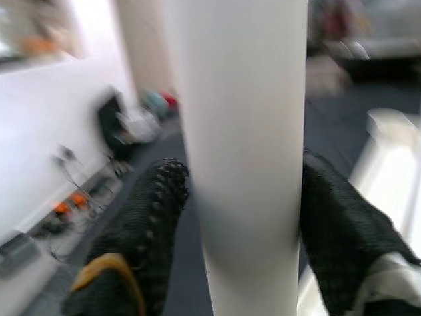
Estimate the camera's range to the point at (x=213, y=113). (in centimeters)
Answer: 6.8 centimeters.
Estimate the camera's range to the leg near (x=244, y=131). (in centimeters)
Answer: 6.7 centimeters.
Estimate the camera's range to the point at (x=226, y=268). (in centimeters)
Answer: 8.6 centimeters.
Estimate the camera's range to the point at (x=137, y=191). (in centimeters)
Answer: 7.6 centimeters.
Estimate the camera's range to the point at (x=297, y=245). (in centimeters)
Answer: 8.8 centimeters.
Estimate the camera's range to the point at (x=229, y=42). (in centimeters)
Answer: 6.0 centimeters.
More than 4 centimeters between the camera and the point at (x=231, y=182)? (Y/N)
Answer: Y.
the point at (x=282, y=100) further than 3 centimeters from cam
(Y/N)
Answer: Y.
